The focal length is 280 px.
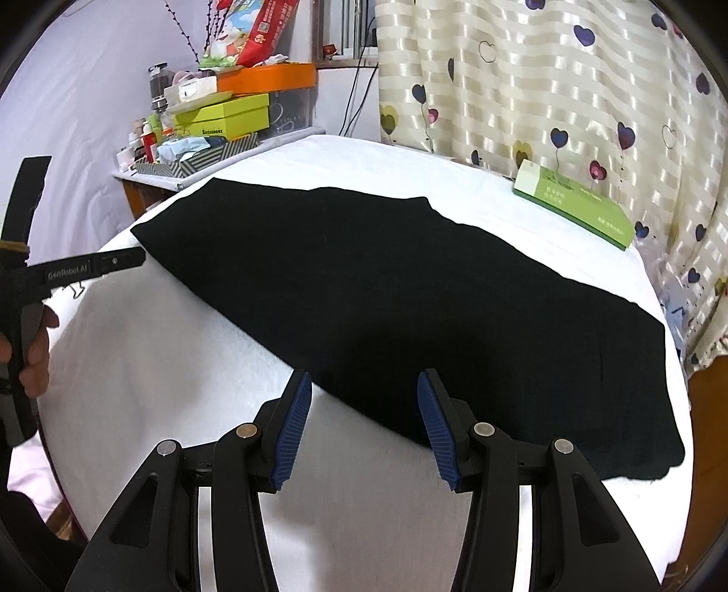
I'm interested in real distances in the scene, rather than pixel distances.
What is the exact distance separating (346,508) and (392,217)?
24.6cm

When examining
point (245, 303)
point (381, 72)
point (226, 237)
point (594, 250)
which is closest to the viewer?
point (245, 303)

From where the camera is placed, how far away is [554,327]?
0.581ft

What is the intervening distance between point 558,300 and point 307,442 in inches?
8.68

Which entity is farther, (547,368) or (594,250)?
(594,250)

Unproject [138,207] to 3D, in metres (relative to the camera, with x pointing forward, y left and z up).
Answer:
(0.833, 0.926, 0.404)

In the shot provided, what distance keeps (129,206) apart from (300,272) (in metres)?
1.160

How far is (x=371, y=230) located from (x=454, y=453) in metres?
0.215

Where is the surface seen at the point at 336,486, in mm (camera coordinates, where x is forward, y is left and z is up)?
(121, 13, -92)

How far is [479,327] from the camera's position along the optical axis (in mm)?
179

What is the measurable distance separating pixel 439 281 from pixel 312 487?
165 mm

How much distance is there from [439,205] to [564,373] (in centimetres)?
25.5

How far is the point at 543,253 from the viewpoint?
0.276m

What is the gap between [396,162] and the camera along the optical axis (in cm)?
44.6

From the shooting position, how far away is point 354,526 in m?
0.106

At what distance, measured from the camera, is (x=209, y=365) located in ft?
0.543

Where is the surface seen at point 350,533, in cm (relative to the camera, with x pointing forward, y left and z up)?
(10.4, 0.5, -11.1)

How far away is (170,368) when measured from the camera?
161mm

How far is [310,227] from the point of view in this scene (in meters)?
0.259

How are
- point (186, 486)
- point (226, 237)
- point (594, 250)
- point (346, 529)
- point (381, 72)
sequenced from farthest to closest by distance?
point (381, 72) → point (594, 250) → point (226, 237) → point (346, 529) → point (186, 486)

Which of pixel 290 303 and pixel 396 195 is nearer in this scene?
pixel 290 303

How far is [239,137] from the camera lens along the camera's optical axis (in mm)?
520

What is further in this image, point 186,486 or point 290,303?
point 290,303
